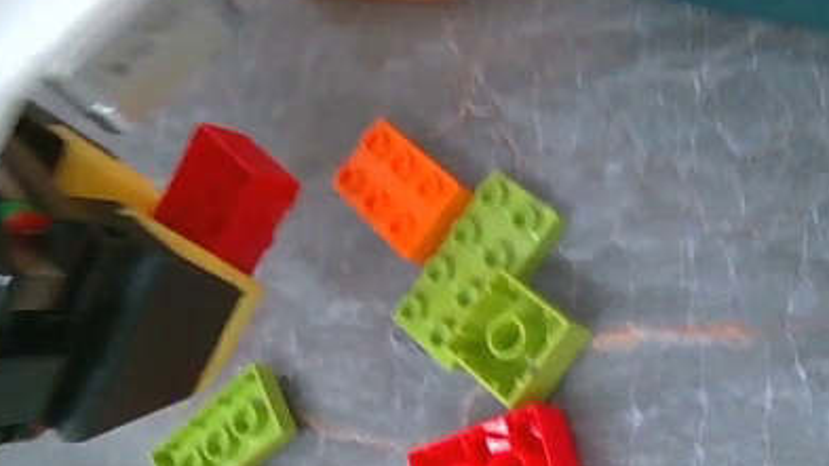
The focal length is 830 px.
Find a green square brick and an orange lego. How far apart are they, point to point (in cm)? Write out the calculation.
Green square brick: at (507, 228), depth ≈ 27.5 cm
Orange lego: at (391, 182), depth ≈ 29.3 cm
Gap across the image ≈ 4.5 cm
Depth gap = 29.3 - 27.5 = 1.8 cm
Distance = sqrt(gap across the image^2 + depth gap^2) = sqrt(4.5^2 + 1.8^2) = 4.8 cm
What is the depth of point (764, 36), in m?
0.256
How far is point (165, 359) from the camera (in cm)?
21.7
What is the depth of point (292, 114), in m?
0.350
